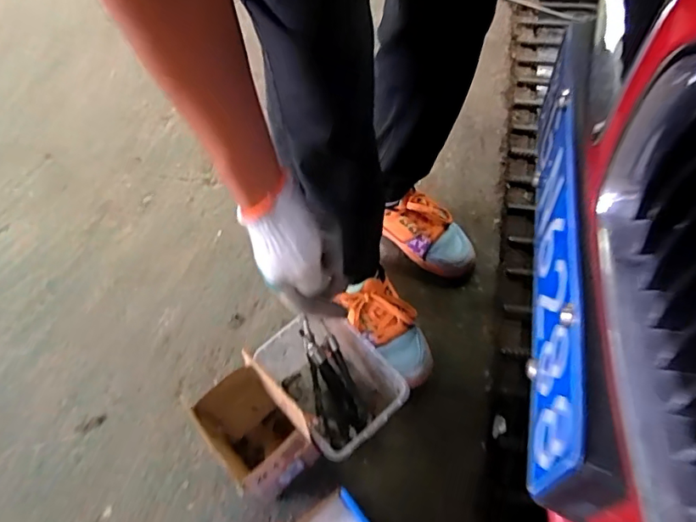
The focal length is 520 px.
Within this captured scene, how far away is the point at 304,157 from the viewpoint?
57.4 centimetres

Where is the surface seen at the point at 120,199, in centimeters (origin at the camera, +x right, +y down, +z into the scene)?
(-46.8, -12.8, 107.2)

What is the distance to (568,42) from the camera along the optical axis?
20.37 inches

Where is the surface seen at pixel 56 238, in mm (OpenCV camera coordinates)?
(-581, -46, 1040)

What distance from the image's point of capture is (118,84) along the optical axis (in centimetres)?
124.0

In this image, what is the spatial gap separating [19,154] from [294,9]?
955mm

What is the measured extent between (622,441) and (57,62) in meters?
1.449

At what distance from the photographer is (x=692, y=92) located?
0.974 ft

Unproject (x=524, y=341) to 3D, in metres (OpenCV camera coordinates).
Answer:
(0.305, 0.139, 0.909)

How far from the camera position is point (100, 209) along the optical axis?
1059 mm

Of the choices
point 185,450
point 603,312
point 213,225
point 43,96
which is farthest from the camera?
point 43,96

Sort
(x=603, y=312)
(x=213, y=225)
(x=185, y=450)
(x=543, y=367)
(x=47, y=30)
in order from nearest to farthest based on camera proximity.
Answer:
(x=603, y=312), (x=543, y=367), (x=185, y=450), (x=213, y=225), (x=47, y=30)

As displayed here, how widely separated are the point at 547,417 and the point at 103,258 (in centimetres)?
87.5

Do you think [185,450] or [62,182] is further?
[62,182]

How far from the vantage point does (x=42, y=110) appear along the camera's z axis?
3.927ft

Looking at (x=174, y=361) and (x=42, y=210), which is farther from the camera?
(x=42, y=210)

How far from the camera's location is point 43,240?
3.409 feet

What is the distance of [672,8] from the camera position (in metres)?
0.304

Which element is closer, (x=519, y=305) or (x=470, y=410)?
(x=470, y=410)

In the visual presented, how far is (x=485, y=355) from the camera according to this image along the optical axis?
88.7 cm

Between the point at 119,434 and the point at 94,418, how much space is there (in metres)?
0.053

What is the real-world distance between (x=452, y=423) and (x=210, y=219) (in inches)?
23.32

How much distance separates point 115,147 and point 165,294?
398 mm
